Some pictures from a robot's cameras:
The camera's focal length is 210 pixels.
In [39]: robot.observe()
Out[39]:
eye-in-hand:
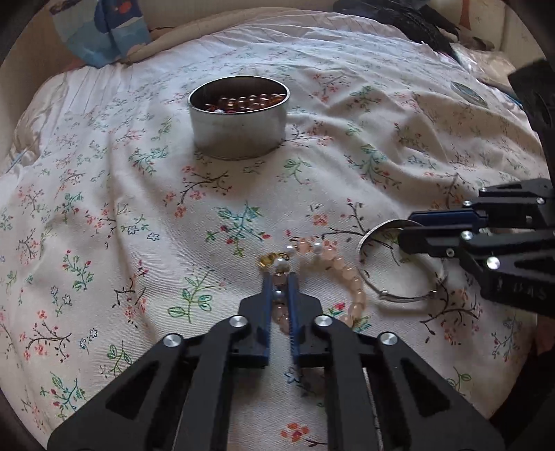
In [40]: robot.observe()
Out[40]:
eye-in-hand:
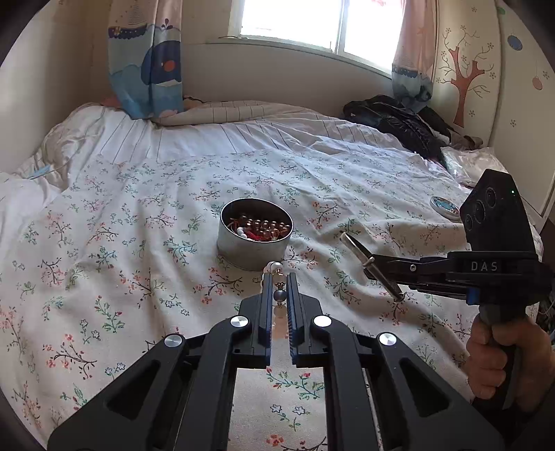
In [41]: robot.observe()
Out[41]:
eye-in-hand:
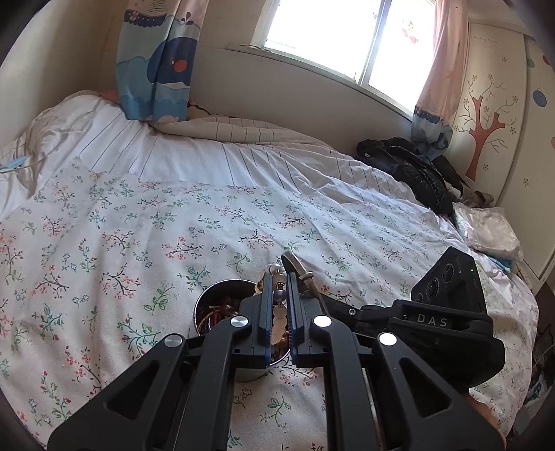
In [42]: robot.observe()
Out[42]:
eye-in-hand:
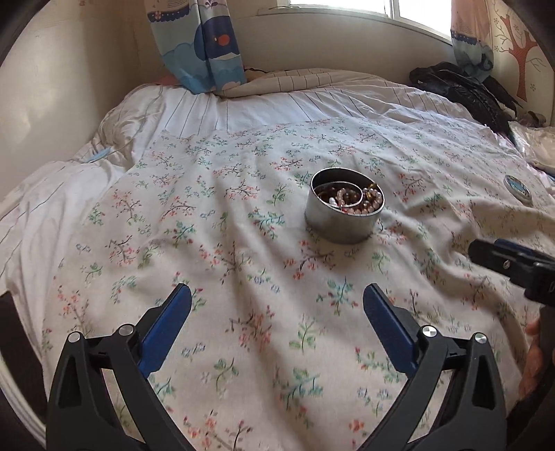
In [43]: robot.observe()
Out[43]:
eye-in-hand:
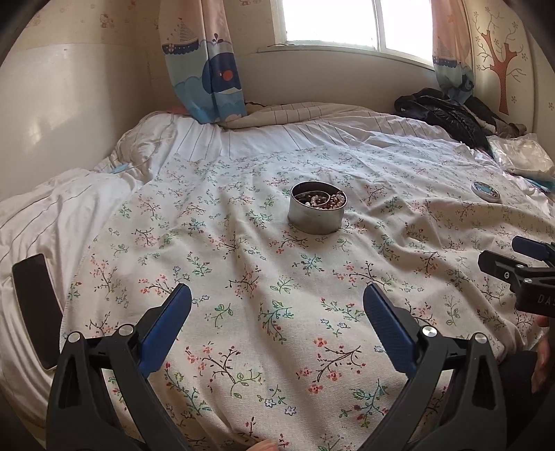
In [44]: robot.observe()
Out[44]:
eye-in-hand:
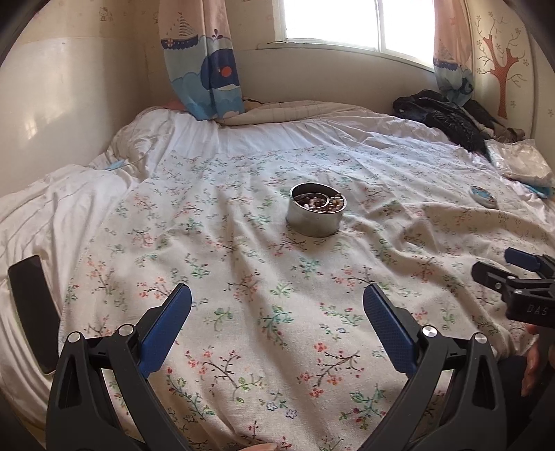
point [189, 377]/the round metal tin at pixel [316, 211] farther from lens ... the round metal tin at pixel [316, 211]
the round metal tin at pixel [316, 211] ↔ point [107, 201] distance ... 15.5 in
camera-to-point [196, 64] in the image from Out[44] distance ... 28.0 in
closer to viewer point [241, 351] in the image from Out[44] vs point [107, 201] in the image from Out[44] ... point [241, 351] in the image from Out[44]
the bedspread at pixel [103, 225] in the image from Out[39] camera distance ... 6.2 in
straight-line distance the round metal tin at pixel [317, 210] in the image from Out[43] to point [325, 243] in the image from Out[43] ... 2.1 in
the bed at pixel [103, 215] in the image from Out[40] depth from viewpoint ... 10.9 in
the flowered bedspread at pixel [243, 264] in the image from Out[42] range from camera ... 8.8 in
